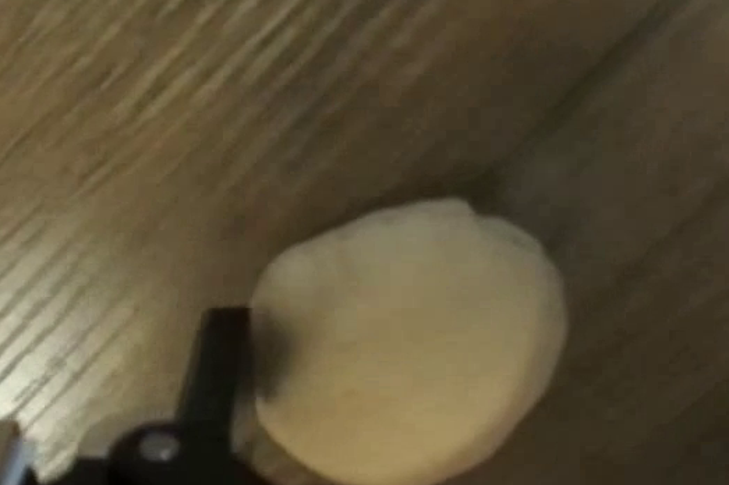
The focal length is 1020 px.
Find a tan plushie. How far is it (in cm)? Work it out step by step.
Position in the image: (409, 340)
Edges: (255, 411), (562, 281)
Apparent size = √((562 - 255)² + (411 - 281)²) = 333 px
Actual size ≈ 5.2 cm
Distance = focal length · actual size / apparent size = 1020 · 5.2 / 333 = 15.9 cm
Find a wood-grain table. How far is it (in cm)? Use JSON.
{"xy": [22, 9], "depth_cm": 15.4}
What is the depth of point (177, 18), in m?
0.156
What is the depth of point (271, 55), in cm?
16.0
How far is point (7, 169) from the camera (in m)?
0.166
